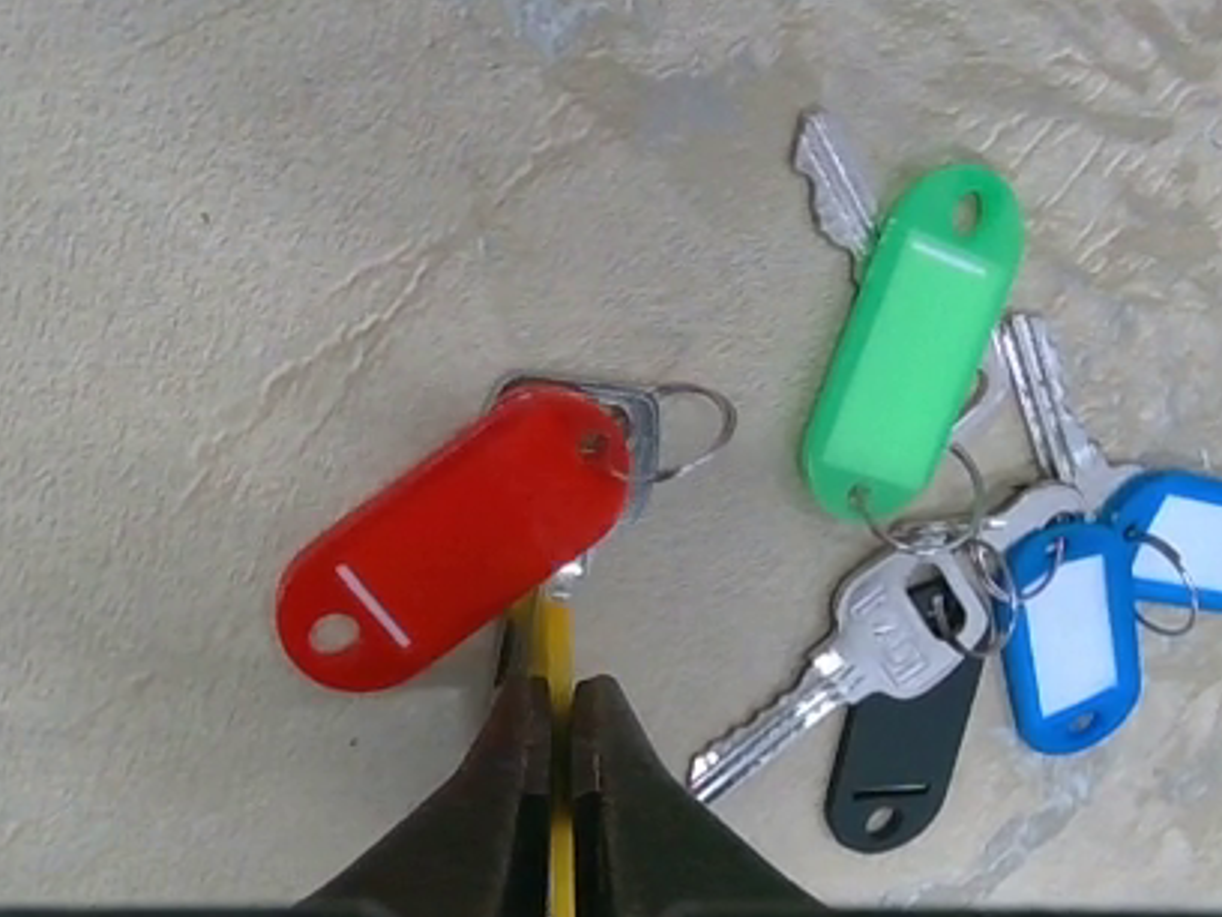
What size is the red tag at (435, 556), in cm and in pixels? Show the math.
Real size ≈ 4.9 cm
Endpoints: (294, 663), (615, 421)
Size in the image = sqrt((615 - 294)^2 + (663 - 421)^2) = 402 px
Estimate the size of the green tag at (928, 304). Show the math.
Real size ≈ 4.8 cm
Endpoints: (849, 516), (981, 166)
Size in the image = sqrt((981 - 849)^2 + (516 - 166)^2) = 374 px
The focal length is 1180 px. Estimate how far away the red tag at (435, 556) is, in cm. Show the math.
Depth = focal length * real size / size in the image = 1180 * 4.9 / 402 = 14.4 cm
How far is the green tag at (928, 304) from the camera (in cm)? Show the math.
Depth = focal length * real size / size in the image = 1180 * 4.8 / 374 = 15.1 cm
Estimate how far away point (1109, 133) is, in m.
0.159
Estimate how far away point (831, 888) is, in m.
0.200
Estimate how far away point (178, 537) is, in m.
0.134
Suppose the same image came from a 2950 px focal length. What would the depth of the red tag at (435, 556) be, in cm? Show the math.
Depth = focal length * real size / size in the image = 2950 * 4.9 / 402 = 36.0 cm
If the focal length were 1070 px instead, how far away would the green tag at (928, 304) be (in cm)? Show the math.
Depth = focal length * real size / size in the image = 1070 * 4.8 / 374 = 13.7 cm
